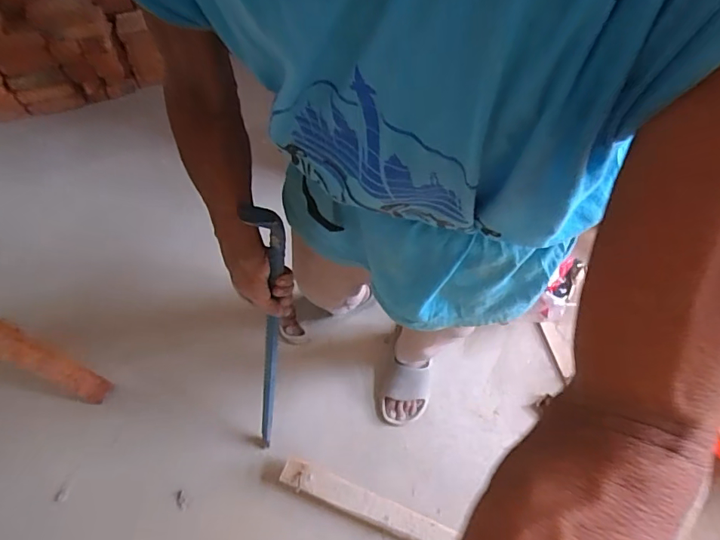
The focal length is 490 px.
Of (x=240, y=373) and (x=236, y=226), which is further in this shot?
(x=240, y=373)

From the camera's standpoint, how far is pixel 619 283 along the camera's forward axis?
0.21 meters

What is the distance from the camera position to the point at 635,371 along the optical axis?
20.1 cm

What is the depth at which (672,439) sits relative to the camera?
0.670ft

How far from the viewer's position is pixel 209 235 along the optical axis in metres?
1.66

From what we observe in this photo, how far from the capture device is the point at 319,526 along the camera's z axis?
1142mm

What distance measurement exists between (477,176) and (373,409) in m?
1.01

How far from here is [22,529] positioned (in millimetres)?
1036

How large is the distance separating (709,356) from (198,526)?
48.12 inches

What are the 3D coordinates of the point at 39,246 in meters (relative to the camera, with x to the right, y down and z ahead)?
(-1.039, -0.077, 1.575)

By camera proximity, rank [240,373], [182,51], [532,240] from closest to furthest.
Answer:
[532,240], [182,51], [240,373]

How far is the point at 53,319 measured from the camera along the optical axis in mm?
1466

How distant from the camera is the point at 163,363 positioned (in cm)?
134.9

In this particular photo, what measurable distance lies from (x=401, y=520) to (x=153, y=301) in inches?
37.44

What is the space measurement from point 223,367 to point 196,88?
43.03 inches

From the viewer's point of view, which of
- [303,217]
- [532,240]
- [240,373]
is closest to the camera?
[532,240]

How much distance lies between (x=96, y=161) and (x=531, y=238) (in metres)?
1.70

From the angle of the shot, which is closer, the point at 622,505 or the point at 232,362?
the point at 622,505

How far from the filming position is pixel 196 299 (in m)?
1.52

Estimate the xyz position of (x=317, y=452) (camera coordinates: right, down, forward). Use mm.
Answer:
(-98, 421, 1121)

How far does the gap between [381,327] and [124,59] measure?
1058 mm

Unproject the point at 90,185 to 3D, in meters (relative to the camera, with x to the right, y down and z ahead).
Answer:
(-0.912, -0.288, 1.646)

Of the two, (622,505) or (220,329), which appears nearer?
(622,505)
